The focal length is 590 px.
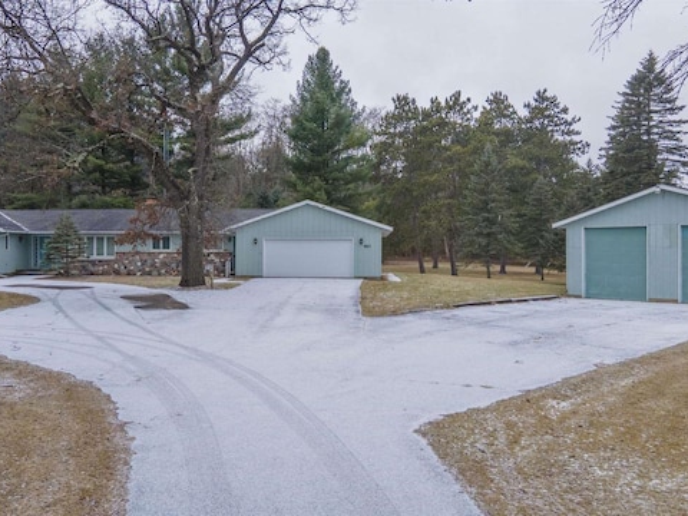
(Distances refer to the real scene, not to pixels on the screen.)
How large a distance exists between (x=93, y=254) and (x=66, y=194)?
1035 cm

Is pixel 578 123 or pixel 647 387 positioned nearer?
pixel 647 387

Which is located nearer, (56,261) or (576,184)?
(56,261)

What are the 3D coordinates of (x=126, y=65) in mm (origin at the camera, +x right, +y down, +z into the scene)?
(-5744, -5101, 15186)

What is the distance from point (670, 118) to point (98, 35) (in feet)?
121

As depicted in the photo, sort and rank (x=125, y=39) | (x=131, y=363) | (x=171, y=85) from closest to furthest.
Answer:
(x=131, y=363), (x=125, y=39), (x=171, y=85)

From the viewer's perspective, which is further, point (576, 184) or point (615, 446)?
point (576, 184)

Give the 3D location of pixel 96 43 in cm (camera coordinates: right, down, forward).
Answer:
(-513, -445, 1188)

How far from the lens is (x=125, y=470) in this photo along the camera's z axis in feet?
12.8

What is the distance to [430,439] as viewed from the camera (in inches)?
188

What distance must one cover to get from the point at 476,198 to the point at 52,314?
29.8 m

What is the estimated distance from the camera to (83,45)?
28.1 feet

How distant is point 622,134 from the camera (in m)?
36.9

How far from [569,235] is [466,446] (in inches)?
648

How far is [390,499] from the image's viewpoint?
141 inches

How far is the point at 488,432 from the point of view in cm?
504

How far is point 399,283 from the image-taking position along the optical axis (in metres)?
21.6

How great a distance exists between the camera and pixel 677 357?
8.58m

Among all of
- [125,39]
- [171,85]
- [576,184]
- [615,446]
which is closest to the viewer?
[615,446]

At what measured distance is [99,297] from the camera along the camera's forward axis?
15989 mm

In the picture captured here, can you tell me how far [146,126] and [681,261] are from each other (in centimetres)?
1590

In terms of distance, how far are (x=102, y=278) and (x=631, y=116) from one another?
31813 millimetres

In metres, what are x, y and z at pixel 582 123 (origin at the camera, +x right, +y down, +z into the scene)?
(19.71, -11.12, 50.23)
